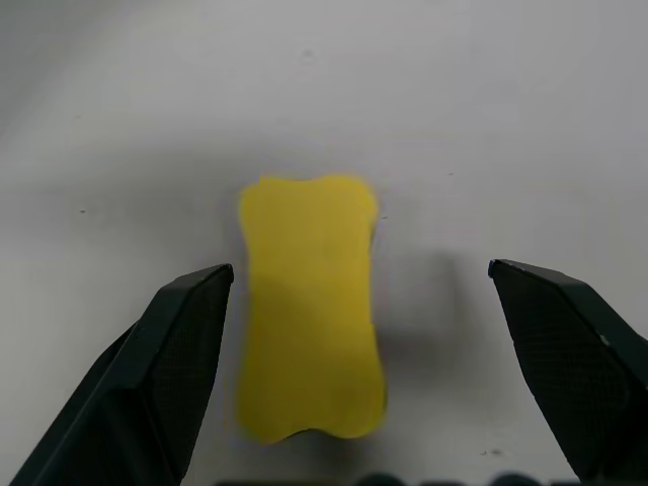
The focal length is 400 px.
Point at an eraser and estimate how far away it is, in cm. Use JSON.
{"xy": [310, 305], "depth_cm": 9.8}
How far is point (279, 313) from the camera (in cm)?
9.7
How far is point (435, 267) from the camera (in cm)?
11.8
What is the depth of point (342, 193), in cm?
11.2
